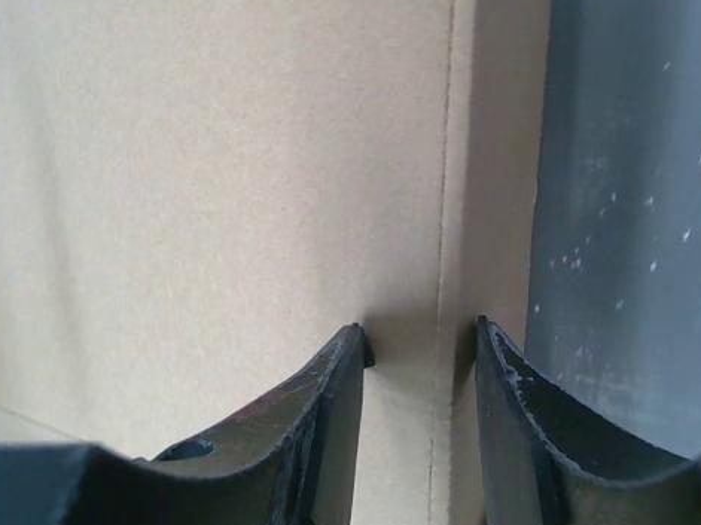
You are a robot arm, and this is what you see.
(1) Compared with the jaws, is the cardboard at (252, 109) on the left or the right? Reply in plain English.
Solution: Relative to the gripper, the cardboard at (252, 109) is on the left.
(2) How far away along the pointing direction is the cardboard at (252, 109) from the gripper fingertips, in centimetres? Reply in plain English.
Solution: The forward offset of the cardboard at (252, 109) from the gripper's fingertips along the gripper's axis is 4.6 cm.
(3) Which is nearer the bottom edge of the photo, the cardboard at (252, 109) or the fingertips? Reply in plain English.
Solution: The fingertips are nearer the bottom of the photo than the cardboard at (252, 109).
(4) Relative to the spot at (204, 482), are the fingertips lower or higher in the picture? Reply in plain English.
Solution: The fingertips are higher in the picture.
